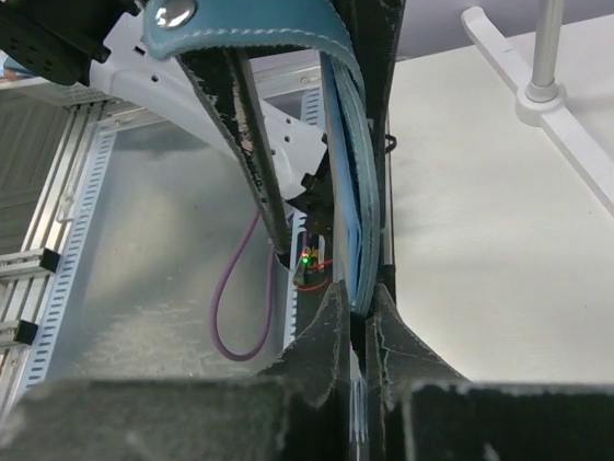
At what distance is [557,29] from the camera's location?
44.4cm

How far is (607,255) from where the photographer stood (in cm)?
44.5

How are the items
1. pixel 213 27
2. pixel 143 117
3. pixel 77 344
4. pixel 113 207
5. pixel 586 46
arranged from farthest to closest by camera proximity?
pixel 143 117 > pixel 113 207 > pixel 77 344 > pixel 586 46 > pixel 213 27

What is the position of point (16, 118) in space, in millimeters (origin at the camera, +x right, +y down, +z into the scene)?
(-1433, -556, 2554)

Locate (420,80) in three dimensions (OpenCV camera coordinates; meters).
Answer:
(0.158, -0.207, 0.643)

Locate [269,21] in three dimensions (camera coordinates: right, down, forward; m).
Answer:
(-0.008, -0.047, 0.108)

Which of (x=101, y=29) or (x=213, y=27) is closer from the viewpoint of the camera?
(x=213, y=27)

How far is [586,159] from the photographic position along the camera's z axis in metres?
0.48

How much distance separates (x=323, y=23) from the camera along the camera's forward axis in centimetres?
11.0

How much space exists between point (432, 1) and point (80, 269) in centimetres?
62.5

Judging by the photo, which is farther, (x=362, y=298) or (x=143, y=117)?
(x=143, y=117)

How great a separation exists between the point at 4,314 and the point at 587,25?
2.954ft

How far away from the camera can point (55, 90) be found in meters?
0.86

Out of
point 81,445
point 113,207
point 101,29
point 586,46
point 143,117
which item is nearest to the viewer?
point 81,445

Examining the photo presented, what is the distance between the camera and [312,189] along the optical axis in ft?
1.43

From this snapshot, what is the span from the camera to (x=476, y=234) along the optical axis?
0.51 m

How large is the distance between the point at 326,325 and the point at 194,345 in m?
0.51

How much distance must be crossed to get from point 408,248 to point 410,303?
68 millimetres

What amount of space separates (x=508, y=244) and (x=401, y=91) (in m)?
0.28

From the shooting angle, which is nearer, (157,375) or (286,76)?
(157,375)

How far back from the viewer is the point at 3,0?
0.35 meters

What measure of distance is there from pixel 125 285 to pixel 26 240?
23.4 centimetres

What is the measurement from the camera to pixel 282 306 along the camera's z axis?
563mm
